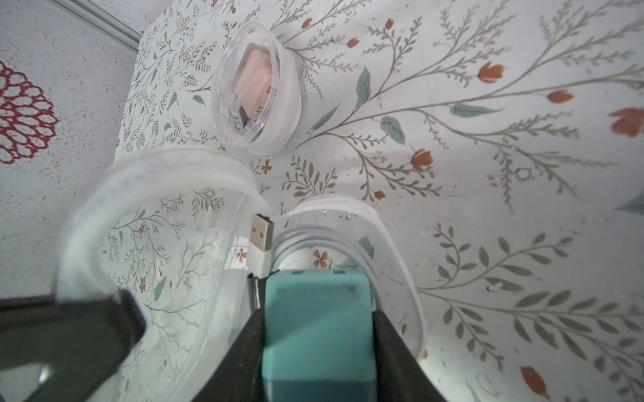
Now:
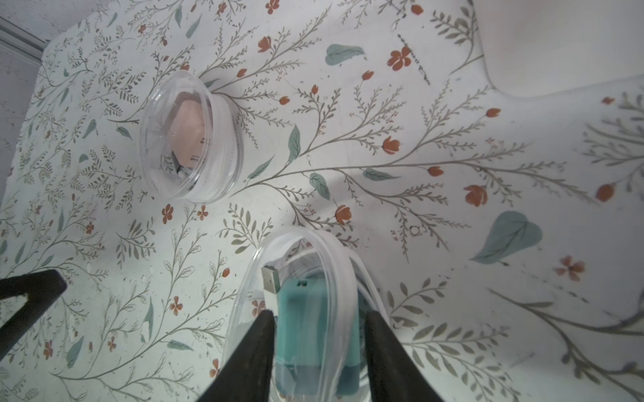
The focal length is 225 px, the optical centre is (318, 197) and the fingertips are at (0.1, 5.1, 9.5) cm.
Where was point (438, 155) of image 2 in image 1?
[565, 76]
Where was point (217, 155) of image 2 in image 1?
[281, 107]
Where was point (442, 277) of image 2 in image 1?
[566, 232]
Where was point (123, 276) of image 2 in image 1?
[196, 226]
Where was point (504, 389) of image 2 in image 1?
out of view
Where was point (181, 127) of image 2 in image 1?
[249, 80]
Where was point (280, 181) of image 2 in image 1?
[346, 129]
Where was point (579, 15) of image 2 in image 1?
out of view
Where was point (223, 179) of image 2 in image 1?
[287, 132]
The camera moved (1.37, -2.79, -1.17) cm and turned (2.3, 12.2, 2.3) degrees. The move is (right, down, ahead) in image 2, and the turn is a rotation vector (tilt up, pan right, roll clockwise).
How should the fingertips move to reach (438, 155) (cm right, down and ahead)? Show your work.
Same point in image 1: (565, 76)
Lens distortion: small
With the camera's turn undone = (565, 76) rotated by (-2.3, -12.2, -2.3) degrees = (471, 100)
Parallax in y = 100 - 155 = -55 px
Pixels from centre = 100 - 197 = -97 px
Depth = (focal length * move down - pixels from centre * move ahead) / parallax = (225 * (-2.79) - (-97) * (-1.17)) / (-55) = (-627.75 - 113.49) / (-55) = -741.24 / (-55) = 13.5 cm
Right of the camera: about 7.2 cm
Down from the camera: about -2.3 cm
From the fingertips = (right, down, depth) - fingertips = (7.2, -2.3, 13.5) - (0.1, 5.1, 9.5) = (7.1, -7.4, 4.0) cm
Between the fingers? no
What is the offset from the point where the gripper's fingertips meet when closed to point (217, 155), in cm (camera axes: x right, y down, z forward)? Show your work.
Same point in image 1: (281, 107)
Lens distortion: small
With the camera's turn undone = (281, 107) rotated by (-2.3, -12.2, -2.3) degrees = (227, 115)
Parallax in y = 115 - 155 = -40 px
Pixels from centre = 115 - 197 = -82 px
Depth = (focal length * move down - pixels from centre * move ahead) / parallax = (225 * (-2.79) - (-82) * (-1.17)) / (-40) = (-627.75 - 95.94) / (-40) = -723.69 / (-40) = 18.1 cm
Right of the camera: about -8.1 cm
Down from the camera: about -3.1 cm
From the fingertips = (right, down, depth) - fingertips = (-8.1, -3.1, 18.1) - (0.1, 5.1, 9.5) = (-8.2, -8.2, 8.6) cm
Between the fingers? no
